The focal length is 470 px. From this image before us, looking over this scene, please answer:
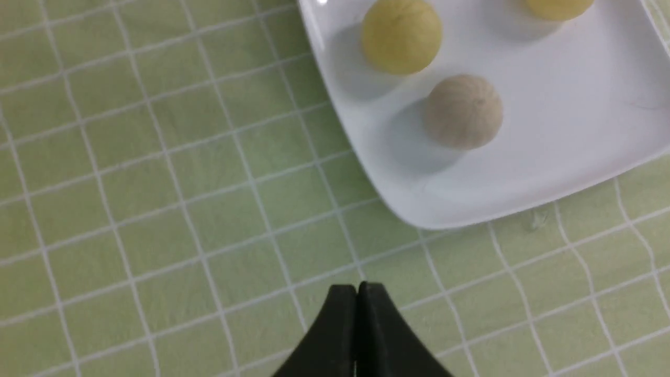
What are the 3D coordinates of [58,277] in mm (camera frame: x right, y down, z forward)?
(-185, 55, 316)

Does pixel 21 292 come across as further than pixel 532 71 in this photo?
No

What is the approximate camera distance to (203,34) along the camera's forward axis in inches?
13.64

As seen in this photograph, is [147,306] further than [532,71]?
No

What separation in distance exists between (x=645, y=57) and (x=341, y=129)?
0.23m

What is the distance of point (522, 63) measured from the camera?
1.143 feet

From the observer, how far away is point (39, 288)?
314mm

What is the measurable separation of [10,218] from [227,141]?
0.504 ft

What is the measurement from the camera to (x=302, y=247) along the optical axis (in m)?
0.33

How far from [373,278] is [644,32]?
0.27 meters

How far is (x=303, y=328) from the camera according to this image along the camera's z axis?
0.32 metres

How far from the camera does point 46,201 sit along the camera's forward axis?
323 mm

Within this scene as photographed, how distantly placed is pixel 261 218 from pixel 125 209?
3.64 inches

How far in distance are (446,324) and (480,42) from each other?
0.20m

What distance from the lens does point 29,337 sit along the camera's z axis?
0.31m

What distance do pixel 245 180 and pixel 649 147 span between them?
0.29 meters

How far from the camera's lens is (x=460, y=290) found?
32.5cm

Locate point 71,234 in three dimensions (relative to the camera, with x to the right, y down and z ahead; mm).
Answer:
(-179, 27, 321)

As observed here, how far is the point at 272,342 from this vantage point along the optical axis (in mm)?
315

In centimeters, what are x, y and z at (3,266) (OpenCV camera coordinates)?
(-22.2, 4.8, 31.6)
